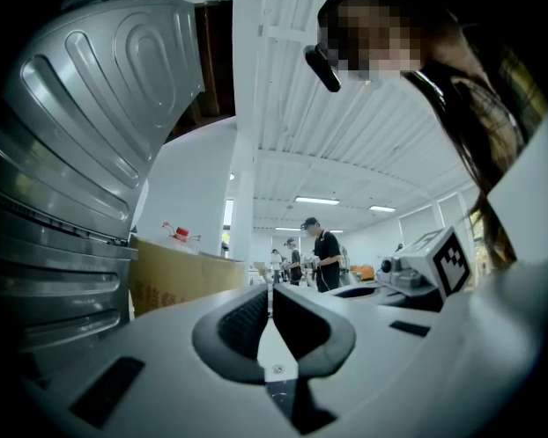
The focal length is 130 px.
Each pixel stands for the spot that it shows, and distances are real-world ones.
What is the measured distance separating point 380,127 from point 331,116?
80.4 cm

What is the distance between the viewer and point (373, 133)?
1550 mm

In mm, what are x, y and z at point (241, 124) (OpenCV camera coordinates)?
(-378, -1128, 1364)

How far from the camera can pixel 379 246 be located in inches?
154.44

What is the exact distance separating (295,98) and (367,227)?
4.97m

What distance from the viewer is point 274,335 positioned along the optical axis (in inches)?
20.76

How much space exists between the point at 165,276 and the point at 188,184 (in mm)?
945

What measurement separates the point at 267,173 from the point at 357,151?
1.72 meters

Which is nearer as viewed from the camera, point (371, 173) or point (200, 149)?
point (200, 149)

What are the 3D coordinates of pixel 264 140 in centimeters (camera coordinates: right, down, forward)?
(-13.9, -120.8, 186.0)

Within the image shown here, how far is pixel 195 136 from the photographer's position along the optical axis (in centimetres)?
126.4

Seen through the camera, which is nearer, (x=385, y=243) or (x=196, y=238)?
(x=196, y=238)

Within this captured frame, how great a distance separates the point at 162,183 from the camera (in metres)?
1.03

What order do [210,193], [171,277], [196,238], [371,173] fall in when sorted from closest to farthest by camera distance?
[171,277] → [196,238] → [210,193] → [371,173]

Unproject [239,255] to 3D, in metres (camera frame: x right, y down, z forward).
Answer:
(-0.477, 0.503, 1.755)

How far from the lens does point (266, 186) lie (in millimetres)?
3067

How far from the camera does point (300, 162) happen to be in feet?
6.90

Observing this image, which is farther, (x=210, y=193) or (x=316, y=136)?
(x=316, y=136)

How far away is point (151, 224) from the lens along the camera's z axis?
35.70 inches

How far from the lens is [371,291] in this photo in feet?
0.40

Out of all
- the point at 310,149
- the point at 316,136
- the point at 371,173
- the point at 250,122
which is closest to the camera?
the point at 250,122

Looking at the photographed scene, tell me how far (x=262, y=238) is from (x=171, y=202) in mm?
3577

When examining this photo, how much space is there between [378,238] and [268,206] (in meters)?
4.04
